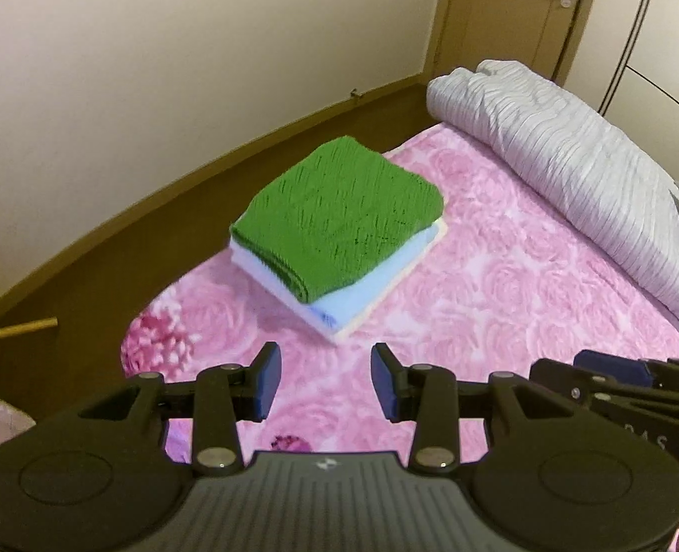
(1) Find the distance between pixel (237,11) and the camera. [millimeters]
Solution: approximately 980 mm
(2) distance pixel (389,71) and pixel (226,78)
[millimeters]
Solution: approximately 960 mm
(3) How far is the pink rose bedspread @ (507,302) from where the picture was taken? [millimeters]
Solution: approximately 614 mm
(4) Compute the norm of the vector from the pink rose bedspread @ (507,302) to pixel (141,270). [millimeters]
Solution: approximately 1145 mm
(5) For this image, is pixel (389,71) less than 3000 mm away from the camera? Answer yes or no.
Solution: yes
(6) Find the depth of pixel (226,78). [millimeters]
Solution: approximately 1155 mm
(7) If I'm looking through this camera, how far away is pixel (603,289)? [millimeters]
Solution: approximately 662 mm
